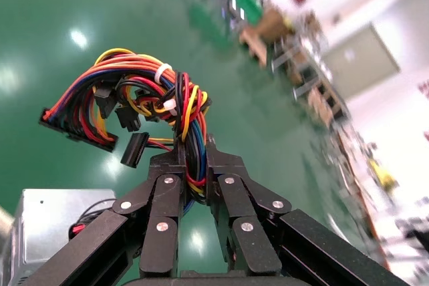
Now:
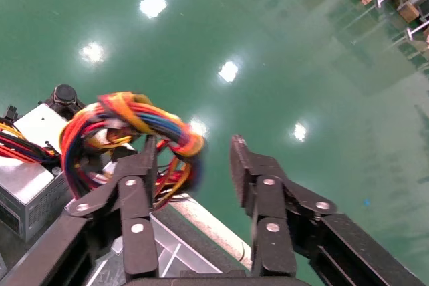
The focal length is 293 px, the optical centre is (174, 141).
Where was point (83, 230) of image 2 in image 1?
on the gripper
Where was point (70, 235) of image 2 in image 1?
on the gripper
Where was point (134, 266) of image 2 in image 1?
on the gripper
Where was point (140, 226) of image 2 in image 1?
on the gripper
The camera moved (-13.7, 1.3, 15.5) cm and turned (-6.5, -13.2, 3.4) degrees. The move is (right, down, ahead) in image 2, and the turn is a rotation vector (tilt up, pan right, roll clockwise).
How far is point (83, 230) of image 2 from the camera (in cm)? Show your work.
Same point in image 1: it moves with the camera, so can't triangulate
Depth by eye ≈ 9.3 cm
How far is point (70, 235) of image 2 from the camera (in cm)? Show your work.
Same point in image 1: it moves with the camera, so can't triangulate
Depth by eye ≈ 8.8 cm
